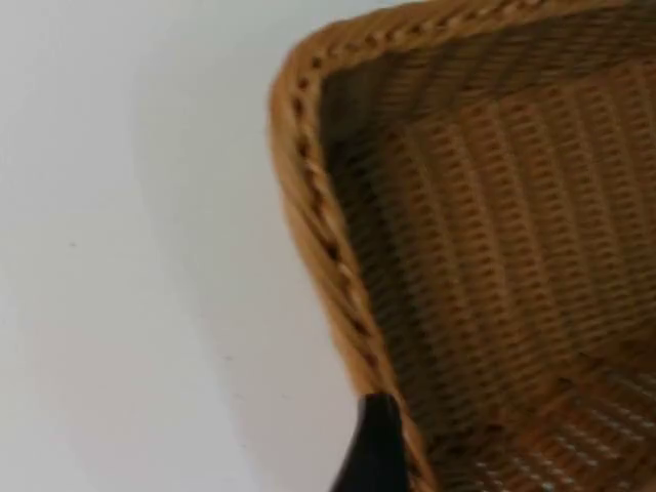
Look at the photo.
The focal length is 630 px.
is the camera less than 200 mm away from point 488,419
Answer in JSON.
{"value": false}
I want to know how far point 175,466 is from the camera. (Unit: millimetres) Answer in JSON.
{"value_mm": 224}
Camera distance of point 104,396? (Unit: millimetres) Answer in JSON.
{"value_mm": 221}
Estimate the camera's range to point 210,65. (Unit: millimetres) Answer in JSON.
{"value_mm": 234}
